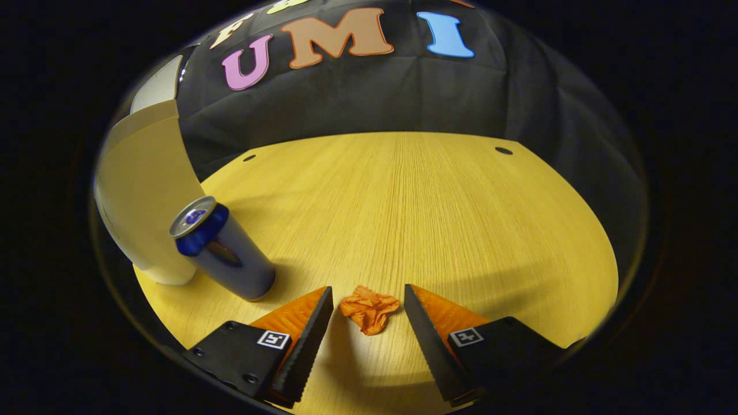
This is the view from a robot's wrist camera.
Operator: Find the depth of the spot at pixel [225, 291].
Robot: 0.172 m, roughly.
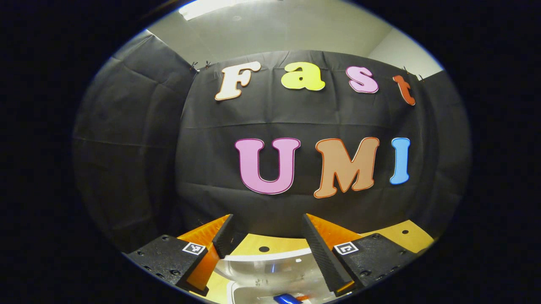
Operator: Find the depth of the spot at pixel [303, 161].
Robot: 0.551 m, roughly.
